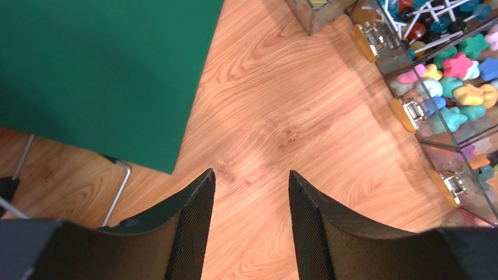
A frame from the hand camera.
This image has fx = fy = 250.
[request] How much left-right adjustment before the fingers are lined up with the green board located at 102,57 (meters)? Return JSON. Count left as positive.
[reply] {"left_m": 0.172}
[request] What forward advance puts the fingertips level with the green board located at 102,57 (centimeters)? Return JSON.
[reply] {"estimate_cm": 17.5}
